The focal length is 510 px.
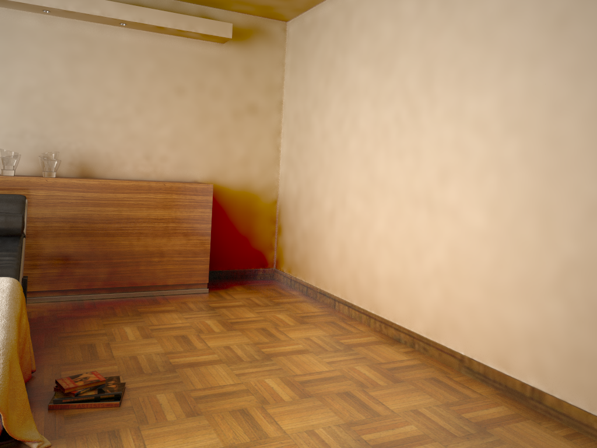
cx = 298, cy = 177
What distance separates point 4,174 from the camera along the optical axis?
3680mm

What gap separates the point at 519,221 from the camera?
8.09 feet

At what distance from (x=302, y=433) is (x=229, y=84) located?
3.35 metres

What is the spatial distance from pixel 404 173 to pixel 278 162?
1915 millimetres

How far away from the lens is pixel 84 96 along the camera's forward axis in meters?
4.19

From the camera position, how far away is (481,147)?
270cm

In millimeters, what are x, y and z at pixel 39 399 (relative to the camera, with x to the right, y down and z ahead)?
(-1098, 943, 2187)

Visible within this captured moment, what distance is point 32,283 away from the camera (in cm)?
366

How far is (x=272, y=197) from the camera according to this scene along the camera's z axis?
4.95 m

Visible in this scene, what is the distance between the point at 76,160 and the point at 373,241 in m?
2.47

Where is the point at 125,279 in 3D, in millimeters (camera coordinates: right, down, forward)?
(-1329, 777, 3944)

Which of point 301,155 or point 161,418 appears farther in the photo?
point 301,155

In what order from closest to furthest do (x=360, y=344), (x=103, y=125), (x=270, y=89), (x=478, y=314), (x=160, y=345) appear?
(x=478, y=314)
(x=160, y=345)
(x=360, y=344)
(x=103, y=125)
(x=270, y=89)

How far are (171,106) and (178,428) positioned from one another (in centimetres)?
303

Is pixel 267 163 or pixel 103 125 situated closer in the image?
pixel 103 125

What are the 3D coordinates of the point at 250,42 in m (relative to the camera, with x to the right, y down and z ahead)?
(-0.44, -1.26, 4.81)

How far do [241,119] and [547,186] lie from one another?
3018mm

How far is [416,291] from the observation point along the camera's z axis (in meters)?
3.11

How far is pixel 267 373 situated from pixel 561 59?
80.5 inches

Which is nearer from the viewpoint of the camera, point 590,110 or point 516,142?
point 590,110

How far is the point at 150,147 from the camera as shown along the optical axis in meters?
4.43

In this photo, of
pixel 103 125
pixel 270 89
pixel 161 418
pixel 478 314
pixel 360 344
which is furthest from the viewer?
pixel 270 89

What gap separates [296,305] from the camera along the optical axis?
397cm
